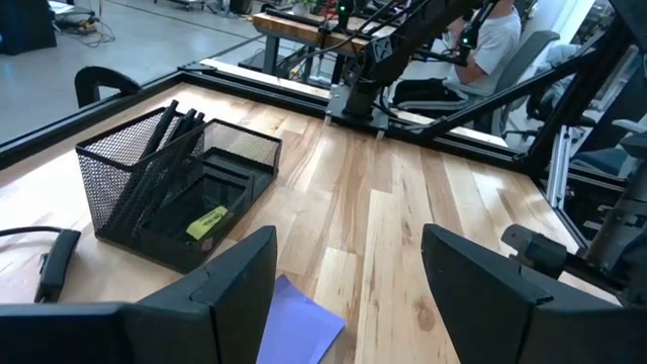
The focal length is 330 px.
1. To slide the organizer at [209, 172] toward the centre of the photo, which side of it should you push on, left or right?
left
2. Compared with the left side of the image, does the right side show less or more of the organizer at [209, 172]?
less
